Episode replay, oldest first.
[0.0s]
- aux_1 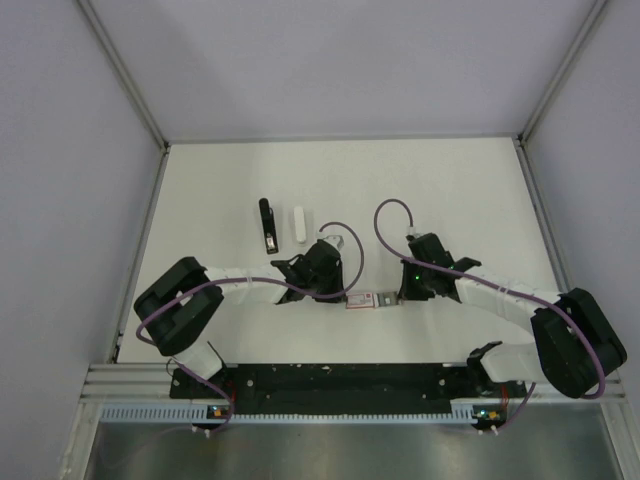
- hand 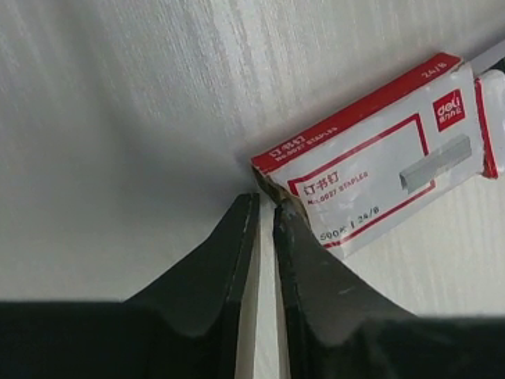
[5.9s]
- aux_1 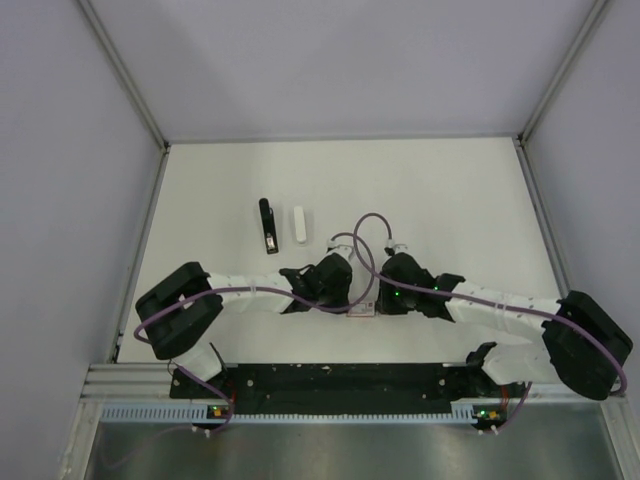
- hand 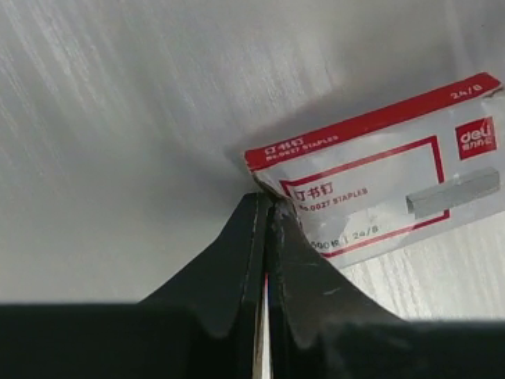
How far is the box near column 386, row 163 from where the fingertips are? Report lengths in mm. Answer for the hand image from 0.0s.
About 37 mm

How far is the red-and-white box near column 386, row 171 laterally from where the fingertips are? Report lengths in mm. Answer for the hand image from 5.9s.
31 mm right

